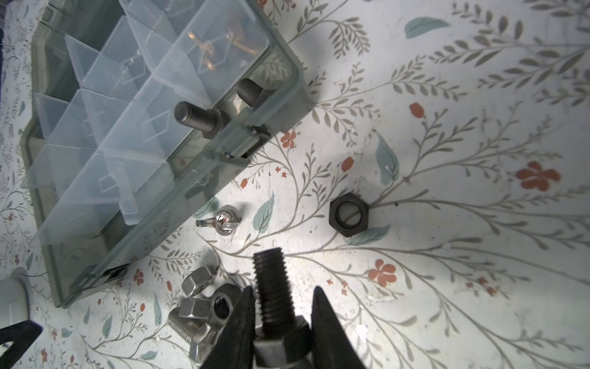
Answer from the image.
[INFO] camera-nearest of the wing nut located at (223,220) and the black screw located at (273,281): the black screw
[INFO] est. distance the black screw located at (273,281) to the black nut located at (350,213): 0.07 m
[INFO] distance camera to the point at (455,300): 0.12 m
